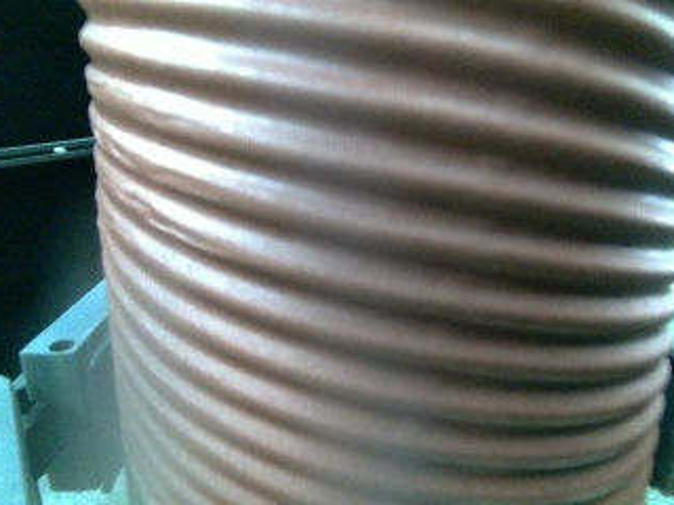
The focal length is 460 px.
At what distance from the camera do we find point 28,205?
1.05 meters

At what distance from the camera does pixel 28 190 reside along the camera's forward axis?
1040 millimetres

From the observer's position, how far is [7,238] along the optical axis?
1.03 metres

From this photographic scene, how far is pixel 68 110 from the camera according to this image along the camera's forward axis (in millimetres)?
1061

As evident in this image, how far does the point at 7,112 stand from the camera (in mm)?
980

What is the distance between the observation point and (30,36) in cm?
97.4

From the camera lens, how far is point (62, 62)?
1.03 meters

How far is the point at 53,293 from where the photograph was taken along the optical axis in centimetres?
111.9

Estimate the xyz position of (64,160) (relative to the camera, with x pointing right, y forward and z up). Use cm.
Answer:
(-66.3, 107.6, 22.3)

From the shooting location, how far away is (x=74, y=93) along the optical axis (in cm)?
106.1
